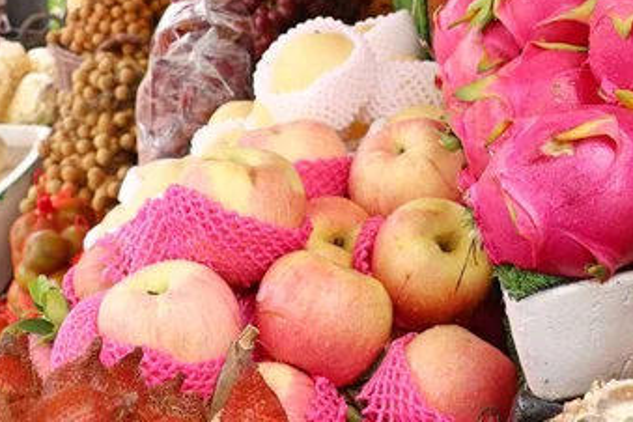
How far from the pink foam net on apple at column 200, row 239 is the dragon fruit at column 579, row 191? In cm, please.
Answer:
26.5 cm
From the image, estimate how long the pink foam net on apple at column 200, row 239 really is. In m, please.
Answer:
0.117 m
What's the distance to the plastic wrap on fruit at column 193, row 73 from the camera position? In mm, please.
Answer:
1345 mm
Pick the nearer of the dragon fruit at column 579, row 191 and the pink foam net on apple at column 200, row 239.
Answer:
the dragon fruit
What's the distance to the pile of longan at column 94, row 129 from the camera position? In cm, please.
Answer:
146.7 cm
